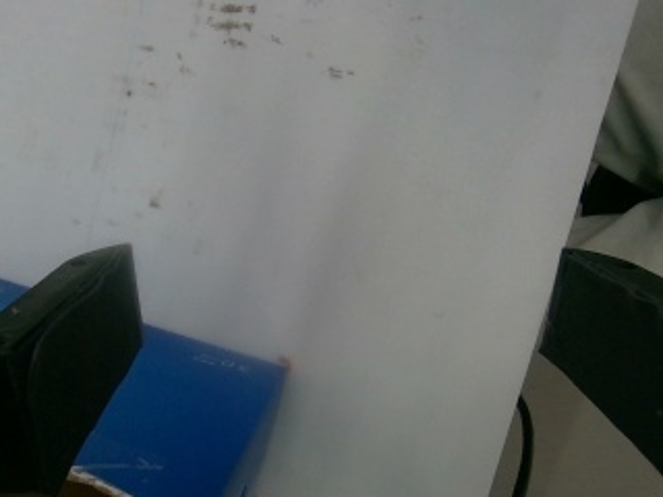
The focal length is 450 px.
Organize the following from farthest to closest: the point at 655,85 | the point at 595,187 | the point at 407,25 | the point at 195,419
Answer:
the point at 595,187
the point at 655,85
the point at 407,25
the point at 195,419

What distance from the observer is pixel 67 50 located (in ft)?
0.947

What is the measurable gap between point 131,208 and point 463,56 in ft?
0.759

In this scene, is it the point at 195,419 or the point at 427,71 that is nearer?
the point at 195,419

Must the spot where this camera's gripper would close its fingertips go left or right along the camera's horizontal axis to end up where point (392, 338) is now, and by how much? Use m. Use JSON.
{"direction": "right", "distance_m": 0.037}

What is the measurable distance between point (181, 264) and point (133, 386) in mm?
97

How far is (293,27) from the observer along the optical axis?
283 millimetres

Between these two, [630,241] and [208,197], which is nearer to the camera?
[208,197]

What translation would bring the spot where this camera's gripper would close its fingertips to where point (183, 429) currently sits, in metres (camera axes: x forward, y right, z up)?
(0.073, -0.064, -0.070)

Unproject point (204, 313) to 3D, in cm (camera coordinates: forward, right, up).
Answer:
(29.0, -8.4, -4.3)

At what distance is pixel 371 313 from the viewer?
28.6cm

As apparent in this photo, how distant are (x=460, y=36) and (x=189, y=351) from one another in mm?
254

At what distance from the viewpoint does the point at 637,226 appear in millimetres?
429

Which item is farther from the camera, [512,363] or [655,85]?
[655,85]

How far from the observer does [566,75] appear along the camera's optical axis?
0.916ft

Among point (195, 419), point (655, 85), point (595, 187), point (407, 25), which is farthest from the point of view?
point (595, 187)

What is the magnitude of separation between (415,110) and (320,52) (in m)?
0.070

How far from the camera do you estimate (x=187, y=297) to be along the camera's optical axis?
29.0cm

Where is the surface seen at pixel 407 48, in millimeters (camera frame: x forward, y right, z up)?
(281, 46, 123)

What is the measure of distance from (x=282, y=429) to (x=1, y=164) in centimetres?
26.4

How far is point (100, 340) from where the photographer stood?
0.075m

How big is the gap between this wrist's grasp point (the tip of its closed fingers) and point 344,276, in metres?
0.173

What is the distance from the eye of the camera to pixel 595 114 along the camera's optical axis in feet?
0.916

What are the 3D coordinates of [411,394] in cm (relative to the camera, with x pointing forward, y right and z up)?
(28.7, 4.9, -9.2)

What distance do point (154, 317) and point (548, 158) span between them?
0.268 m

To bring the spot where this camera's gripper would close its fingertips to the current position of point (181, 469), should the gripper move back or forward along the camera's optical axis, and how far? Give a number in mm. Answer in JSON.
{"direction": "forward", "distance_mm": 48}

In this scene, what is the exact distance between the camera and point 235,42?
285 mm
